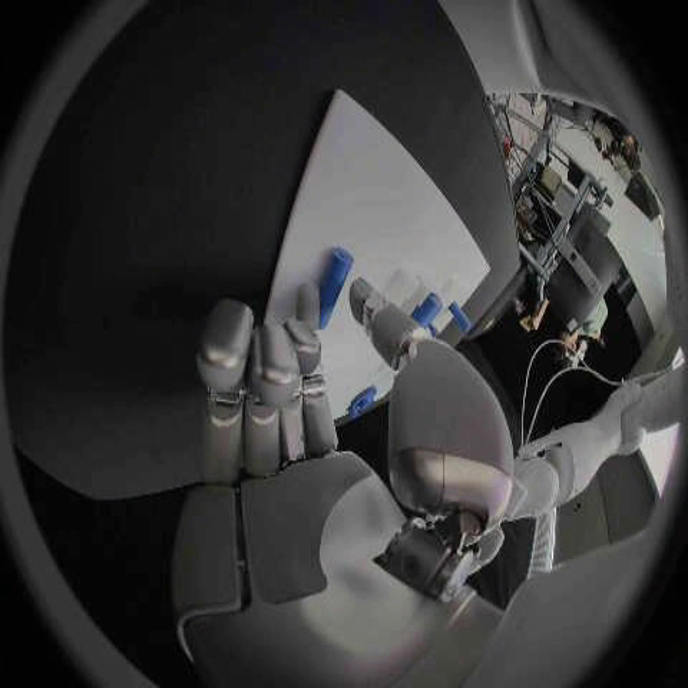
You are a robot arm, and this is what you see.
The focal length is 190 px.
nearer the camera? the spot at pixel (459, 215) or the board at (367, 188)
Format: JSON
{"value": "board at (367, 188)"}
What's the camera depth reading for the blue peg at (334, 283)? Measure in centimetres. Format: JSON
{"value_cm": 11.7}
Along the viewing direction, how far away is the spot at pixel (260, 168)? Measure in centimetres. Format: JSON
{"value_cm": 7.3}
Give me the depth of the spot at pixel (381, 199). Measure in centimetres. Format: JSON
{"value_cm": 10.8}
Between the board at (367, 188) and the spot at pixel (260, 168), what's the distance? Measure in centimetres. Format: JSON
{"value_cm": 6.1}
Taking the spot at pixel (217, 184) as the closer one, how much farther is the spot at pixel (449, 169)? Measure in centimetres. Format: JSON
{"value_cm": 4.0}
how far away is the spot at pixel (359, 406) from the camera in this shot
Measure in centimetres. Format: JSON
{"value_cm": 38.8}
How far does the spot at pixel (194, 258) lie from the point of view of this shot? Measure in centimetres. Format: JSON
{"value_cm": 8.4}
